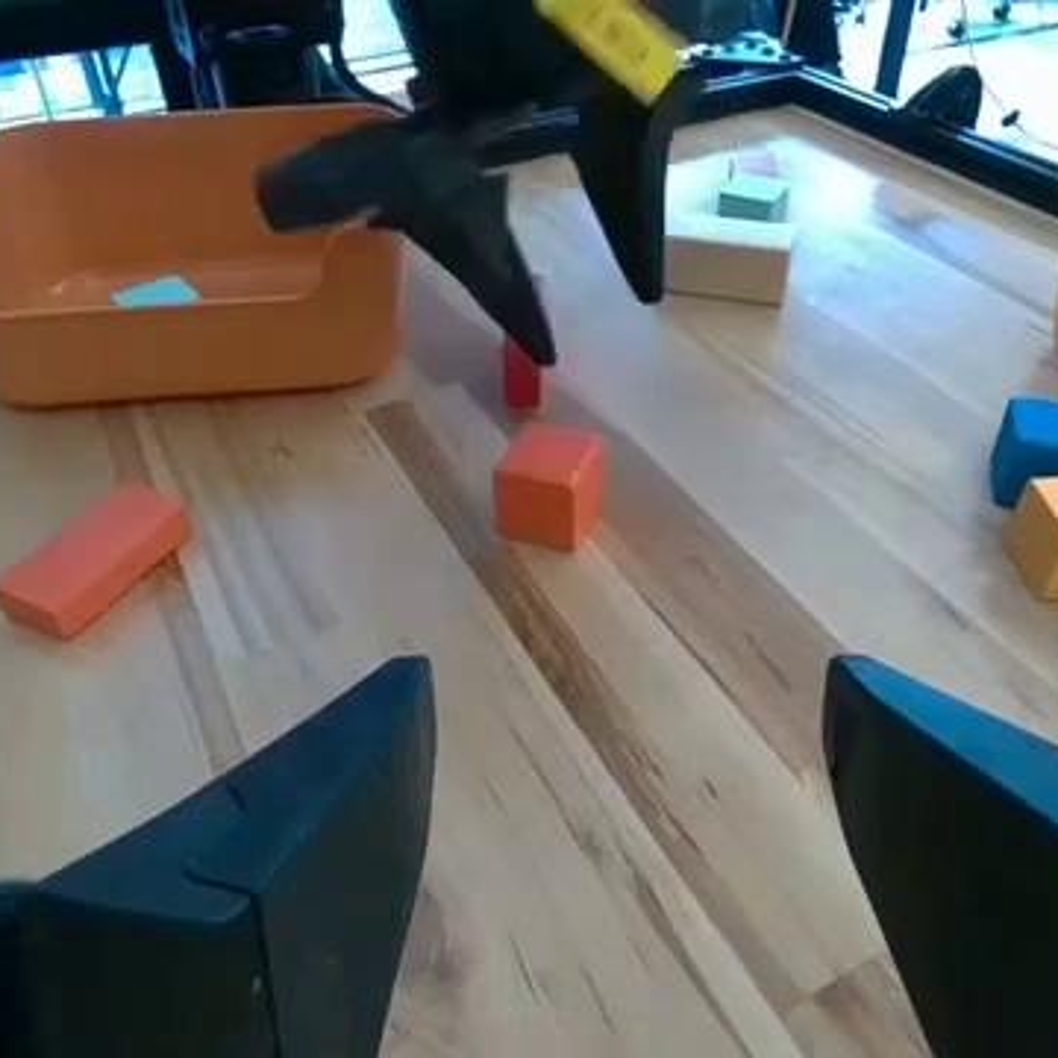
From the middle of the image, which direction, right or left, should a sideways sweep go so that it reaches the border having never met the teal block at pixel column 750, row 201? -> left
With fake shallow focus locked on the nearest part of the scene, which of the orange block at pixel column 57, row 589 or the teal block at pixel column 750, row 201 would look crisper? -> the orange block
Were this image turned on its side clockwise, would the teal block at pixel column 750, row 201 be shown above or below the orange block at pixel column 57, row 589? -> below
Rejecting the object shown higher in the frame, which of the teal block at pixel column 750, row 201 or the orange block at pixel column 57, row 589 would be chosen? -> the orange block
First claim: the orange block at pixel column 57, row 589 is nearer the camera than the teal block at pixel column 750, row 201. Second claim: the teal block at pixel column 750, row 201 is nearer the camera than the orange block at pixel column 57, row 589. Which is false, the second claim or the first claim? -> the second claim
